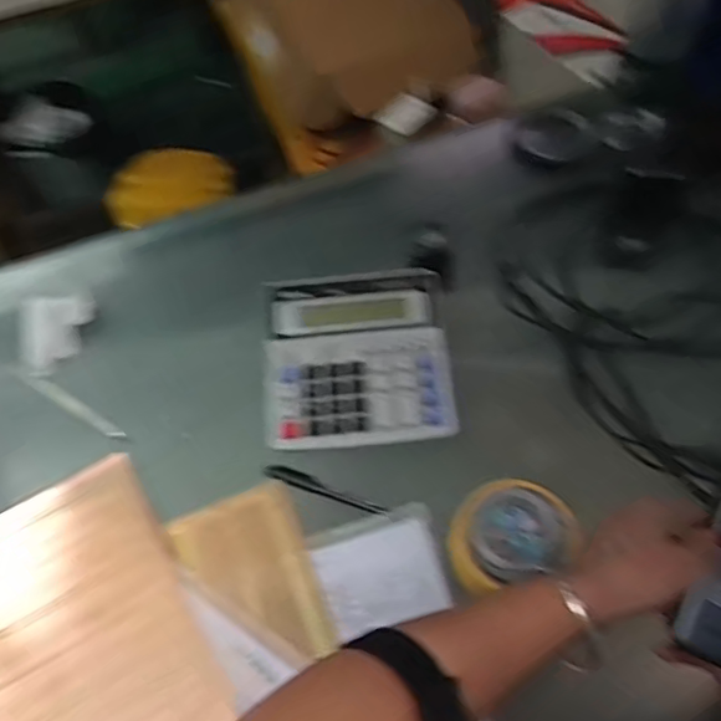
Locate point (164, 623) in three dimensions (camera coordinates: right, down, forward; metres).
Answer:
(-0.150, 0.201, 0.554)

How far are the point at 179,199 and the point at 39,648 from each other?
42.63 inches

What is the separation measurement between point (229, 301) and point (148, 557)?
24.9cm

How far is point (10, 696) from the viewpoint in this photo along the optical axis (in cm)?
54.1

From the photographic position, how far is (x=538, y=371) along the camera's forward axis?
2.226 feet

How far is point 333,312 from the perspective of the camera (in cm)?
68.7

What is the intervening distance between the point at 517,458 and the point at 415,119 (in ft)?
1.660

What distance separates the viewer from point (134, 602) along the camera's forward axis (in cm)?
55.9

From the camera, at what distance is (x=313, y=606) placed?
1.875 ft

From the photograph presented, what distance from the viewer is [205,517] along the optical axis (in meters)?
0.613

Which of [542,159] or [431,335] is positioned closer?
[431,335]

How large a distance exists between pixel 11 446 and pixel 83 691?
0.824 ft

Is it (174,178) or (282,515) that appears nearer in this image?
(282,515)

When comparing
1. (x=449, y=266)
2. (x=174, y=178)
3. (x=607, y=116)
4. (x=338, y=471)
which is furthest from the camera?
(x=174, y=178)

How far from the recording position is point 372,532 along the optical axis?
1.932 feet

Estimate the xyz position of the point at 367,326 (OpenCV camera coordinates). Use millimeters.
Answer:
(6, -32, 681)

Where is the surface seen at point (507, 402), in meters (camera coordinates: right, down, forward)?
(0.150, 0.042, 0.736)

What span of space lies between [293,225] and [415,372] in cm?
24.9

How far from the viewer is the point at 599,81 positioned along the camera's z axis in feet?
2.725

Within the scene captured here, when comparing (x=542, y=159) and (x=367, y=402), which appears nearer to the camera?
(x=367, y=402)

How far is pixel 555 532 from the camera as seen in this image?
55.8cm

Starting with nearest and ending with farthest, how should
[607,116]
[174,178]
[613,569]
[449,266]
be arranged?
[613,569], [449,266], [607,116], [174,178]

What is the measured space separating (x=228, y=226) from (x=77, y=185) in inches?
48.60
